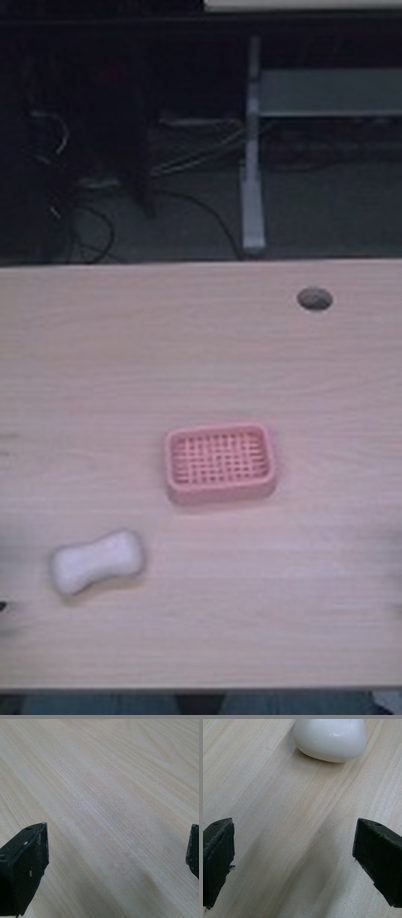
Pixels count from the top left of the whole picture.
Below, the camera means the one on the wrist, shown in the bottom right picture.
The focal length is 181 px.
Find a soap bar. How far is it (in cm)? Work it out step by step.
Position in the image: (330, 737)
Edges: (294, 740), (366, 740)
Span in the image = 366 - 294 = 72 px
Physical span ~ 5.0 cm
Distance from the camera = focal length * physical span / span in the image = 181 * 5.0 / 72 = 12.6 cm
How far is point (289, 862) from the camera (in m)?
0.13
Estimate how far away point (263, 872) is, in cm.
12.4
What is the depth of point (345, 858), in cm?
12.6
